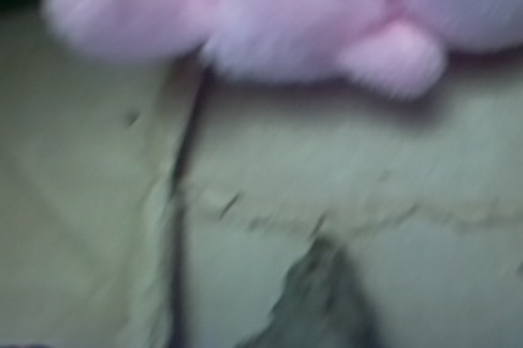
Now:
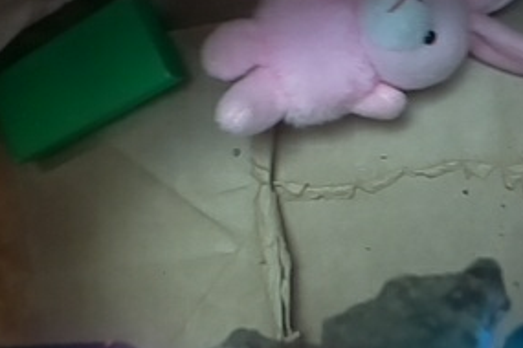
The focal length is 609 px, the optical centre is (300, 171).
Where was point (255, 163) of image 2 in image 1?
[154, 140]
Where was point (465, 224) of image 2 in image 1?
[514, 327]
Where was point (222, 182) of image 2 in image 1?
[95, 164]
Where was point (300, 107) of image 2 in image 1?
[229, 25]
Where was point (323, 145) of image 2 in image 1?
[283, 133]
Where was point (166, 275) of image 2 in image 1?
out of view
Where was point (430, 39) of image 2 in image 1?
out of view
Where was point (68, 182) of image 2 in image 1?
out of view
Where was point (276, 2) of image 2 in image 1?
out of view
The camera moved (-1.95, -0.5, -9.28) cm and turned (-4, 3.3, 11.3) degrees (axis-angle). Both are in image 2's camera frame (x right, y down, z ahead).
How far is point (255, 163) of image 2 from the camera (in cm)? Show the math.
Match in image 1: (154, 140)
Lens distortion: small
Without the rotation = (154, 140) rotated by (4, -3.3, -11.3) degrees = (108, 130)
Shift in x = 108 - 255 = -147 px
Pixels from centre = 108 - 300 = -192 px
Depth = (focal length * move right - pixels from centre * move ahead) / shift = (609 * (-1.95) - (-192) * (-9.28)) / (-147) = (-1187.55 - 1781.76) / (-147) = -2969.31 / (-147) = 20.2 cm
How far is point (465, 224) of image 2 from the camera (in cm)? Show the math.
Match in image 1: (514, 327)
Lens distortion: small
Without the rotation = (514, 327) rotated by (4, -3.3, -11.3) degrees = (494, 240)
Shift in x = 494 - 465 = 29 px
Pixels from centre = 494 - 300 = 194 px
Depth = (focal length * move right - pixels from centre * move ahead) / shift = (609 * (-1.95) - 194 * (-9.28)) / 29 = (-1187.55 - (-1800.32)) / 29 = 612.77 / 29 = 21.1 cm
